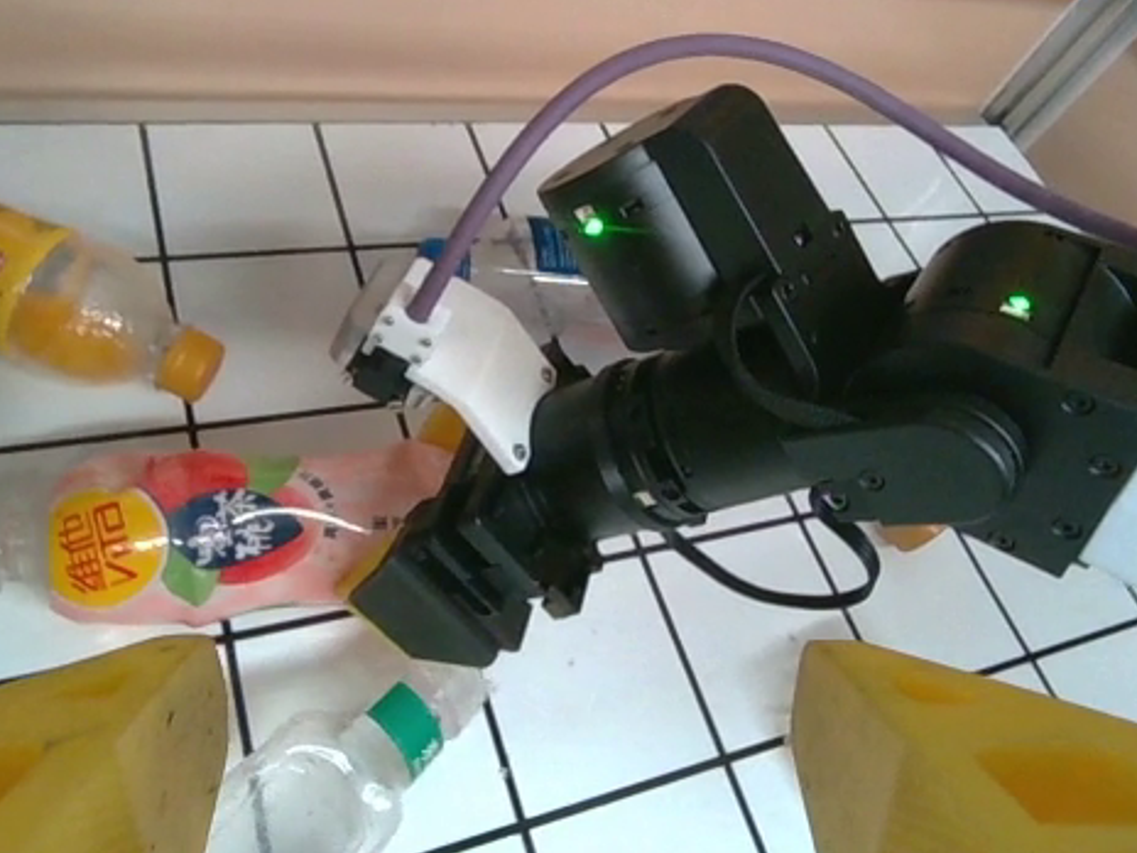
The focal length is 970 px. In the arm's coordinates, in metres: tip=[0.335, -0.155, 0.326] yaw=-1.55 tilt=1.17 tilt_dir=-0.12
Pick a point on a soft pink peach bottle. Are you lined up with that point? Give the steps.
Soft pink peach bottle: pixel (194, 535)
Going straight down, the gripper lands: below the image
Error right in the image: about -0.037 m
Error up in the image: about 0.133 m
Image right, in the arm's axes = (cos(yaw), sin(yaw)) = (cos(-1.55), sin(-1.55)) = (0.021, -1.000)
Image up, in the arm's axes = (-sin(yaw), cos(yaw)) = (1.000, 0.021)
Move = error right * image right + error up * image up = -0.037 * (0.021, -1.000) + 0.133 * (1.000, 0.021) = (0.132, 0.040) m
New position = tip + move = (0.335, -0.155) + (0.132, 0.040) = (0.467, -0.115) m
Length of the move = sqrt(0.132^2 + 0.040^2) = 0.138 m
Lined up (within 0.02 m)? 0.138 >= 0.02, so no
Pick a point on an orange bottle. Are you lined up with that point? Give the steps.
Orange bottle: pixel (23, 278)
Going straight down, the gripper lands: below the image
Error right in the image: about -0.127 m
Error up in the image: about 0.237 m
Image right, in the arm's axes = (cos(yaw), sin(yaw)) = (cos(-1.55), sin(-1.55)) = (0.021, -1.000)
Image up, in the arm's axes = (-sin(yaw), cos(yaw)) = (1.000, 0.021)
Move = error right * image right + error up * image up = -0.127 * (0.021, -1.000) + 0.237 * (1.000, 0.021) = (0.234, 0.132) m
New position = tip + move = (0.335, -0.155) + (0.234, 0.132) = (0.569, -0.023) m
Length of the move = sqrt(0.234^2 + 0.132^2) = 0.269 m
Lined up (within 0.02 m)? 0.269 >= 0.02, so no
